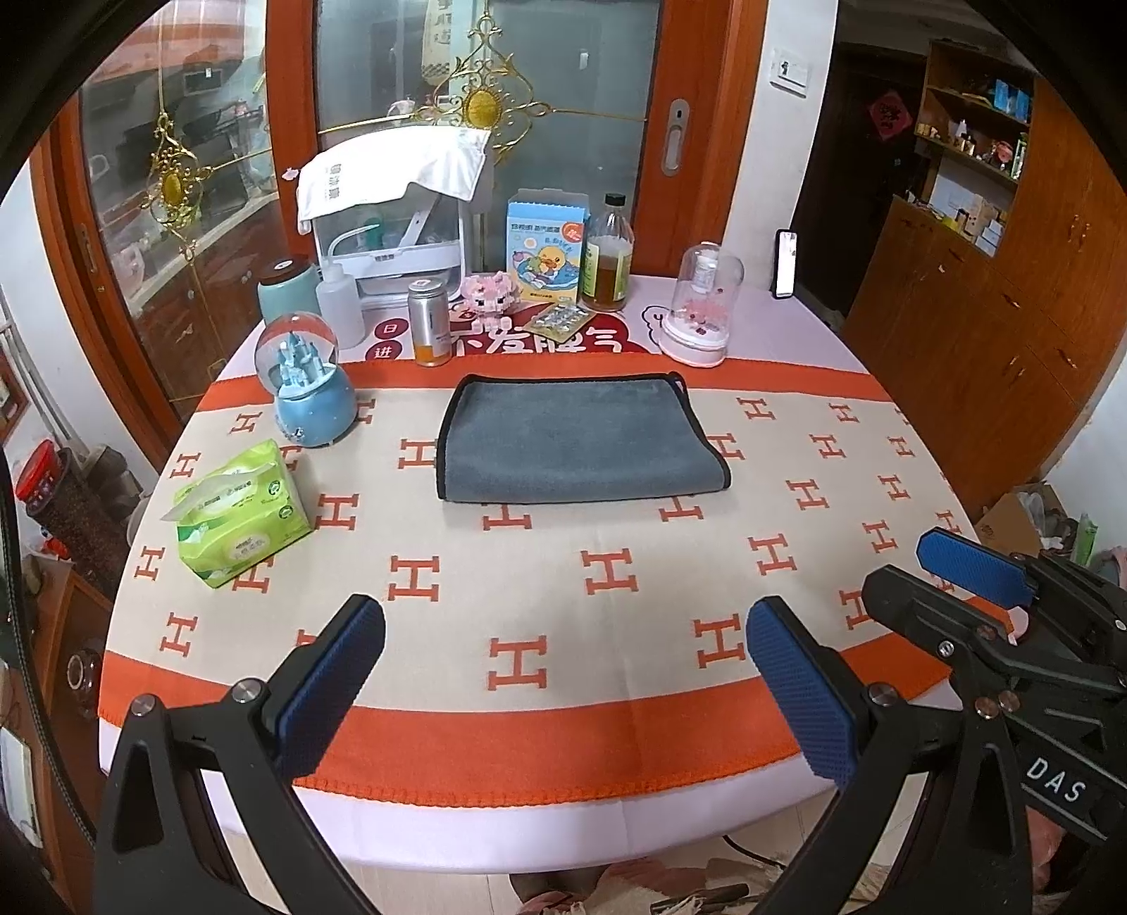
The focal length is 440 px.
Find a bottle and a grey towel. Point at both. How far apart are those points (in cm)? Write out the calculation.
Bottle: pixel (608, 255), depth ≈ 60.4 cm
Grey towel: pixel (573, 440), depth ≈ 47.1 cm
Gap in the image plane ≈ 30.6 cm
Depth gap = 60.4 − 47.1 = 13.3 cm
Straight-line distance = √(gap in the image plane² + depth gap²) = √(30.6² + 13.3²) = 33.4 cm
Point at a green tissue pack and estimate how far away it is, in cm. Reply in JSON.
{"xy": [237, 516], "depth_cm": 31.3}
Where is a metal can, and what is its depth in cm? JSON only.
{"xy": [428, 306], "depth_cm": 49.3}
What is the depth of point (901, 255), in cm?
143.8
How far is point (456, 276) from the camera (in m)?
0.642
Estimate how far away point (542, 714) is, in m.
0.296
